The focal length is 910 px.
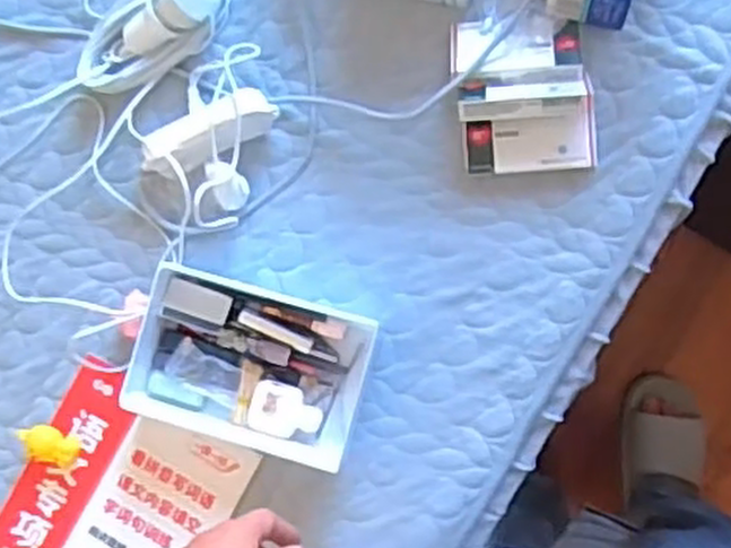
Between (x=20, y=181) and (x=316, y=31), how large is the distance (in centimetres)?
34.2

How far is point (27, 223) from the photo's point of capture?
92.1 centimetres

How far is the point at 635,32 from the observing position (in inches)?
33.87

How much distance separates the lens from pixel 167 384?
2.946 feet

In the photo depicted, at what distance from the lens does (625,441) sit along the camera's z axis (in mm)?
1257

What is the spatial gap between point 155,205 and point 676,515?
731 mm

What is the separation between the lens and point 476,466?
0.864 m

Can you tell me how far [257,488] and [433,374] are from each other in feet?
0.717

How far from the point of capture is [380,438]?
2.939ft

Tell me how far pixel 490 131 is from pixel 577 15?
135mm

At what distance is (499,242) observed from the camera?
871mm

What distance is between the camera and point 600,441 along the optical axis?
1222 mm

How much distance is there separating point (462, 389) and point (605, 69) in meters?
0.338

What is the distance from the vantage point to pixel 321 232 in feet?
2.976

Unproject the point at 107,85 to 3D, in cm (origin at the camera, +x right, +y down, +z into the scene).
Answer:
(-25.8, -19.0, 91.3)

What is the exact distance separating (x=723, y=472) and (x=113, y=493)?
0.885 m

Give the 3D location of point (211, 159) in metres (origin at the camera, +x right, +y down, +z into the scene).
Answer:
(-0.149, -0.111, 0.884)

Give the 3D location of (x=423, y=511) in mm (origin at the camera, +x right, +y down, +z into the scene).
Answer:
(55, 225, 865)
